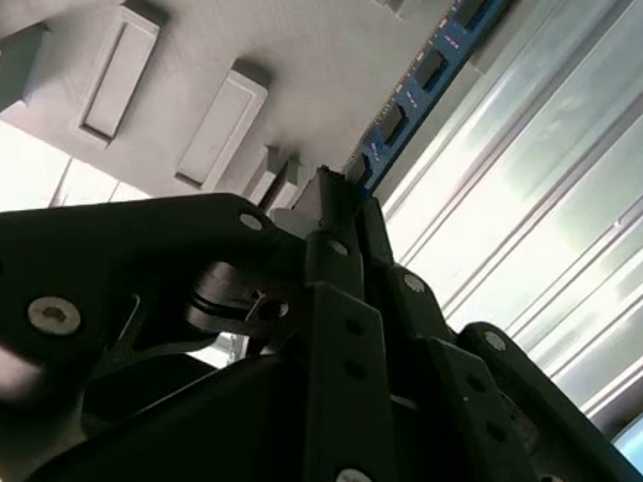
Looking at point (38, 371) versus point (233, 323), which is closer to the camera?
point (38, 371)

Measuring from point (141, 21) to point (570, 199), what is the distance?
8.08 inches

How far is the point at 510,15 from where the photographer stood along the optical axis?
0.21 m

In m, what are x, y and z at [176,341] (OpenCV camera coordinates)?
(-0.028, 0.019, 0.109)

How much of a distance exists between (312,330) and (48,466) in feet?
0.14

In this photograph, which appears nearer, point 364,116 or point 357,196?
point 357,196

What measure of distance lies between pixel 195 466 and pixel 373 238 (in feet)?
0.28

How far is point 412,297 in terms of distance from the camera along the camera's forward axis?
126 millimetres

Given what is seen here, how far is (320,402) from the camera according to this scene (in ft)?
0.25

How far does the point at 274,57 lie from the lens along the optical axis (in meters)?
0.23

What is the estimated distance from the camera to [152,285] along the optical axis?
0.323 feet

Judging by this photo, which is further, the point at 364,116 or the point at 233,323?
the point at 364,116

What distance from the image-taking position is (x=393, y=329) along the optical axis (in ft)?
0.38

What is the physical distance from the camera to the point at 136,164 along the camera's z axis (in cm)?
25.6

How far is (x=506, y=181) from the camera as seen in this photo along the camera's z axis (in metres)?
0.27

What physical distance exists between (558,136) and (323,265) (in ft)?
0.62

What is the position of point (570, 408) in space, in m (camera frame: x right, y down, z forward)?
(0.048, 0.032, 0.113)

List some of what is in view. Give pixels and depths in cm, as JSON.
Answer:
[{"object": "ram", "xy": [434, 69], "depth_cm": 15.1}]
